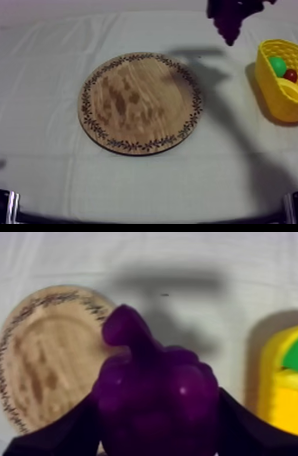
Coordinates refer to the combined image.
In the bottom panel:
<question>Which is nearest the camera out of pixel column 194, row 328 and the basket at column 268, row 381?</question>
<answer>The basket at column 268, row 381</answer>
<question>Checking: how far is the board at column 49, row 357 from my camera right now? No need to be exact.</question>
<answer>37 centimeters</answer>
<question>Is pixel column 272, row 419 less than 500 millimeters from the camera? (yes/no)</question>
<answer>Yes</answer>
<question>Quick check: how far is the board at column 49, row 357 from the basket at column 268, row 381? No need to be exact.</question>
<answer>33 centimeters</answer>
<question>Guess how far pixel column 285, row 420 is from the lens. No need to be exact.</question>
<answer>32 centimeters</answer>
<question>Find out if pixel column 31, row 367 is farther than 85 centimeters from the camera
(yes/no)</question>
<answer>No</answer>
